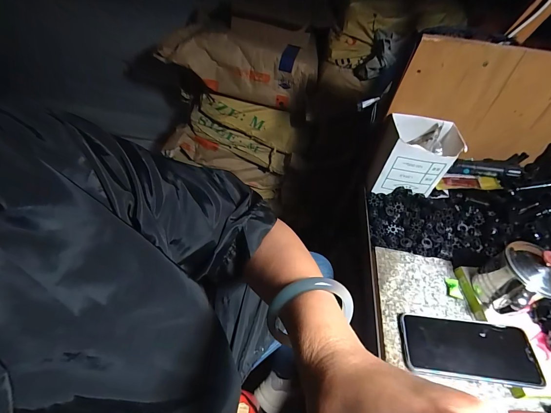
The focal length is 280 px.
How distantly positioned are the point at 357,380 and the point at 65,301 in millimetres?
187

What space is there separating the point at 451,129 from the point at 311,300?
0.514 metres

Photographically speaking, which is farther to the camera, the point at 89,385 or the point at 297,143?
the point at 297,143

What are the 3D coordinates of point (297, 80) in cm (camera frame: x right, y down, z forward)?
(7.3, -41.6, 92.3)

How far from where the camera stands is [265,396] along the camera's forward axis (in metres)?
0.719

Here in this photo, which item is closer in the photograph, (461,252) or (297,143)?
(461,252)

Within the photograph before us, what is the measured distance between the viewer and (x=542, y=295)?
1.187 ft

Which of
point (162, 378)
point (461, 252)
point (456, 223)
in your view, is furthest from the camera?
point (456, 223)

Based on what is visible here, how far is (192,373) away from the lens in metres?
0.278

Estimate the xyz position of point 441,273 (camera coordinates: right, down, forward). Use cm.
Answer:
(27.9, 11.3, 47.2)

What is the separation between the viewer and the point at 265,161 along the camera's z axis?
1.231m

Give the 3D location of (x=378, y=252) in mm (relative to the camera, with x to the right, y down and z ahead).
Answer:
(178, 79, 487)

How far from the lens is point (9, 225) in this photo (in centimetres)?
16.8

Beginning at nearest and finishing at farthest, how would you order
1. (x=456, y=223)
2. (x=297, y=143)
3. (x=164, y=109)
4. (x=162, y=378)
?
(x=162, y=378)
(x=456, y=223)
(x=297, y=143)
(x=164, y=109)

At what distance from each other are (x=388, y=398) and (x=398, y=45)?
93.2 cm

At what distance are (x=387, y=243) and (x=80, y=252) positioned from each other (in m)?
0.472

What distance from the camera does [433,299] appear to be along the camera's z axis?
43.9 cm

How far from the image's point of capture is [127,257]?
20.3cm

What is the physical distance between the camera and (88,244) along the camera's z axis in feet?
0.621

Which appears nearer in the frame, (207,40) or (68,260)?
(68,260)

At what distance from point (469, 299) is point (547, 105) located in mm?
380

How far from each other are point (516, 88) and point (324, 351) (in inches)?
22.77

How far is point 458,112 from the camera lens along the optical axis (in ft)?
1.755
